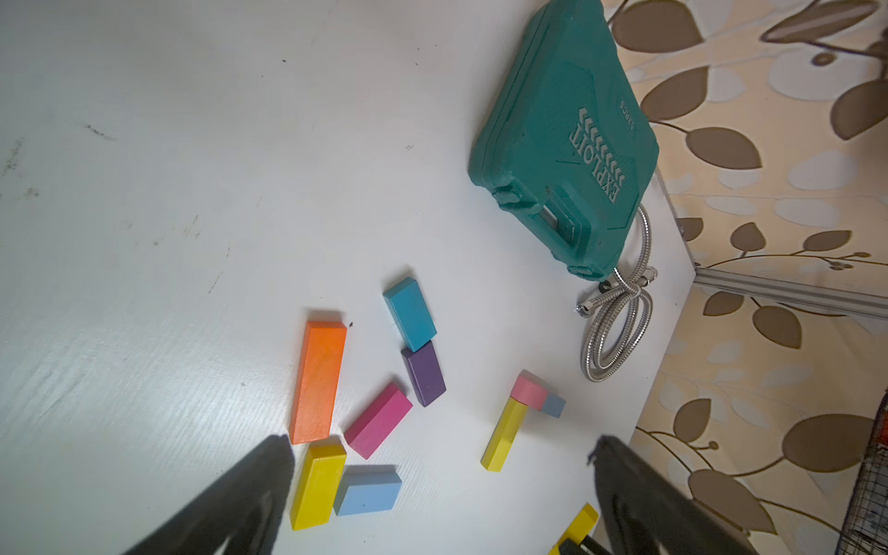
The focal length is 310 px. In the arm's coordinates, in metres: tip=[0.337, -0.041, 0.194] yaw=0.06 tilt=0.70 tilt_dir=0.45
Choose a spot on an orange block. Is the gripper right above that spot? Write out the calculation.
Orange block: at (325, 334)
Where the gripper would land: (297, 305)
Offset right in the image ≈ 0.015 m
Offset up in the image ≈ -0.021 m
Image right, in the arm's axes = (cos(yaw), sin(yaw)) = (cos(0.06), sin(0.06)) = (0.998, 0.060)
Image up, in the arm's axes = (-sin(yaw), cos(yaw)) = (-0.060, 0.998)
Move = offset right · image right + offset up · image up = 0.015 · (0.998, 0.060) + (-0.021) · (-0.060, 0.998) = (0.016, -0.020) m
New position = tip + move = (0.337, -0.041) + (0.016, -0.020) = (0.353, -0.061) m
Distance to move = √(0.016² + (-0.020)²) = 0.026 m
Lined up (within 0.02 m)? 0.026 ≥ 0.02, so no
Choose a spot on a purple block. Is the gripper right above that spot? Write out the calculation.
Purple block: at (423, 368)
Where the gripper would land: (297, 305)
Offset right in the image ≈ 0.104 m
Offset up in the image ≈ -0.078 m
Image right, in the arm's axes = (cos(yaw), sin(yaw)) = (cos(0.06), sin(0.06)) = (0.998, 0.060)
Image up, in the arm's axes = (-sin(yaw), cos(yaw)) = (-0.060, 0.998)
Move = offset right · image right + offset up · image up = 0.104 · (0.998, 0.060) + (-0.078) · (-0.060, 0.998) = (0.108, -0.072) m
New position = tip + move = (0.337, -0.041) + (0.108, -0.072) = (0.445, -0.113) m
Distance to move = √(0.108² + (-0.072)²) = 0.130 m
Lined up (within 0.02 m)? 0.130 ≥ 0.02, so no
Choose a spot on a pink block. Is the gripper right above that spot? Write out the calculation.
Pink block: at (371, 428)
Where the gripper would land: (297, 305)
Offset right in the image ≈ 0.048 m
Offset up in the image ≈ -0.116 m
Image right, in the arm's axes = (cos(yaw), sin(yaw)) = (cos(0.06), sin(0.06)) = (0.998, 0.060)
Image up, in the arm's axes = (-sin(yaw), cos(yaw)) = (-0.060, 0.998)
Move = offset right · image right + offset up · image up = 0.048 · (0.998, 0.060) + (-0.116) · (-0.060, 0.998) = (0.055, -0.113) m
New position = tip + move = (0.337, -0.041) + (0.055, -0.113) = (0.392, -0.154) m
Distance to move = √(0.055² + (-0.113)²) = 0.126 m
Lined up (within 0.02 m)? 0.126 ≥ 0.02, so no
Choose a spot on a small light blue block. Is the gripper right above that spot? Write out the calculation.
Small light blue block: at (368, 492)
Where the gripper would land: (297, 305)
Offset right in the image ≈ 0.042 m
Offset up in the image ≈ -0.176 m
Image right, in the arm's axes = (cos(yaw), sin(yaw)) = (cos(0.06), sin(0.06)) = (0.998, 0.060)
Image up, in the arm's axes = (-sin(yaw), cos(yaw)) = (-0.060, 0.998)
Move = offset right · image right + offset up · image up = 0.042 · (0.998, 0.060) + (-0.176) · (-0.060, 0.998) = (0.052, -0.173) m
New position = tip + move = (0.337, -0.041) + (0.052, -0.173) = (0.389, -0.214) m
Distance to move = √(0.052² + (-0.173)²) = 0.181 m
Lined up (within 0.02 m)? 0.181 ≥ 0.02, so no
